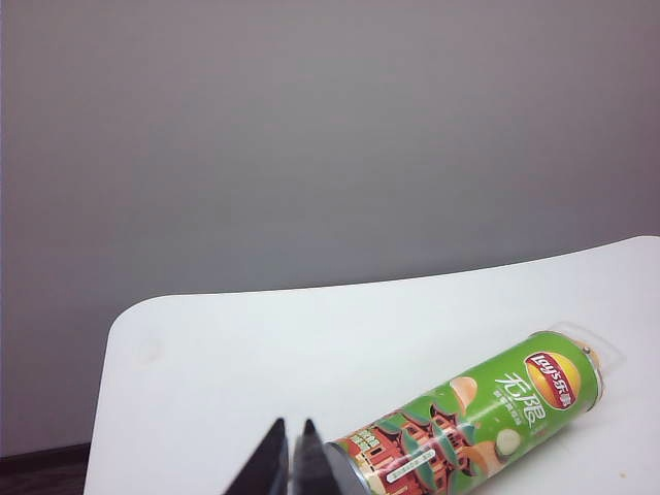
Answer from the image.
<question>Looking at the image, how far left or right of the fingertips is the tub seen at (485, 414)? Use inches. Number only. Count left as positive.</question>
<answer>-3.9</answer>
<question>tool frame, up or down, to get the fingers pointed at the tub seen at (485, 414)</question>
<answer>down</answer>
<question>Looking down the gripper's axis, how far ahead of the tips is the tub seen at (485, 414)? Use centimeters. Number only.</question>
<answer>14.3</answer>
